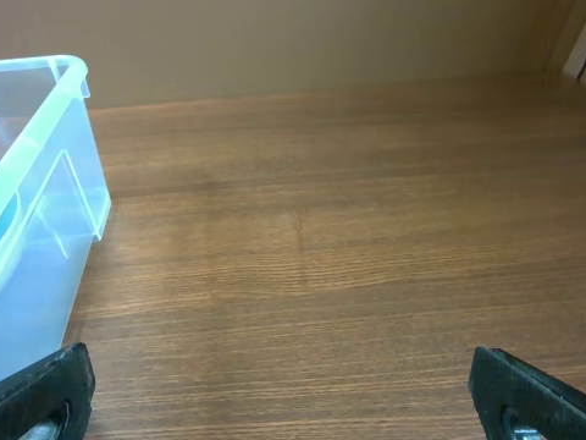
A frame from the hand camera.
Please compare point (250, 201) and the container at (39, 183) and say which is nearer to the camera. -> The container at (39, 183) sits closer.
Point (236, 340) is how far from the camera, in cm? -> That's 27.8 cm.
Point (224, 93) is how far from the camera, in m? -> Point (224, 93) sits about 0.604 m away.
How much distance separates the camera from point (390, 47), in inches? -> Somewhere near 23.5 in.
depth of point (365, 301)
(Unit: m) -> Point (365, 301) sits about 0.302 m away.
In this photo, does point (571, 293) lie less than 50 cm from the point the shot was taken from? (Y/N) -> Y
